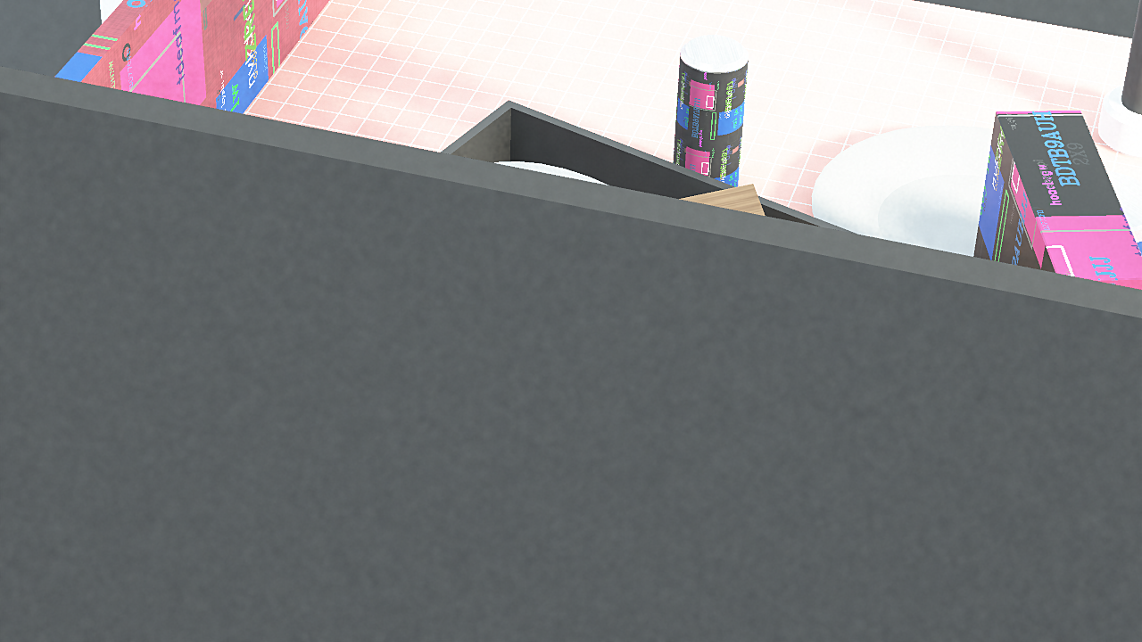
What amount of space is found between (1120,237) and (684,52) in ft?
1.746

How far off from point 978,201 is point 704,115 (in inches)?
9.53

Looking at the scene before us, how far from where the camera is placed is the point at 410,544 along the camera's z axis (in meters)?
1.258

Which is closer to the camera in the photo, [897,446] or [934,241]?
[897,446]

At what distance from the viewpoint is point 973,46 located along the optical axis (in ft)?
7.402

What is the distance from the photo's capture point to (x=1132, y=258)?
151.4 centimetres

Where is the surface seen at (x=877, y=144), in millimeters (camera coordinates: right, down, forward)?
(250, -144, 2098)

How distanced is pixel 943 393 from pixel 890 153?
3.292 feet

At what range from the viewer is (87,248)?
1.208 meters

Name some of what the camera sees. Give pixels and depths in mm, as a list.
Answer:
- can (711, 107): 1982 mm

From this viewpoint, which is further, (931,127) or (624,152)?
(931,127)

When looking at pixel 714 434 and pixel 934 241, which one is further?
pixel 934 241

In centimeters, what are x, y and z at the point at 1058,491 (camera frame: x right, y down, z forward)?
(21.3, 7.5, 112.1)

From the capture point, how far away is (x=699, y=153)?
6.592 feet

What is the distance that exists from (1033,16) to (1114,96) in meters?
1.870

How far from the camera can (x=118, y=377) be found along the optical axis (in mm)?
1251

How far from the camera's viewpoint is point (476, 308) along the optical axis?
115.9 cm

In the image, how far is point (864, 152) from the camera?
82.24 inches
